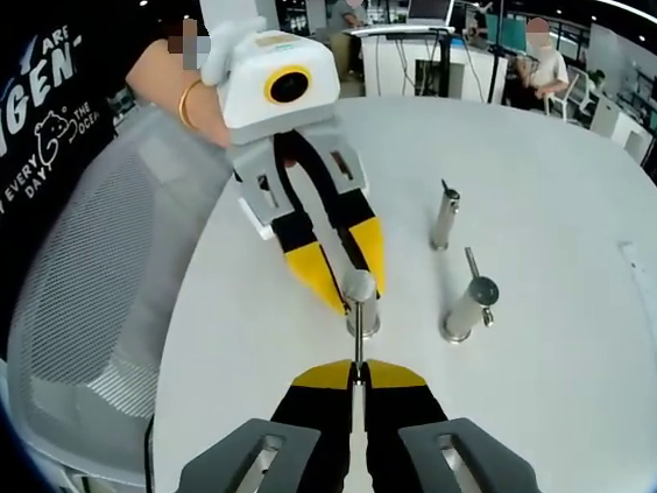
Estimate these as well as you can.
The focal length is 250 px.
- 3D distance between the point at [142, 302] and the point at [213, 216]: 152 millimetres
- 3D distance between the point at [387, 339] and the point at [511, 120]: 530 millimetres
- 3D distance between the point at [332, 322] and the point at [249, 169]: 127 millimetres
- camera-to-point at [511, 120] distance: 370 millimetres
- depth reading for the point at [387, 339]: 171 millimetres
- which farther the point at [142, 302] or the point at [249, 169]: The point at [142, 302]
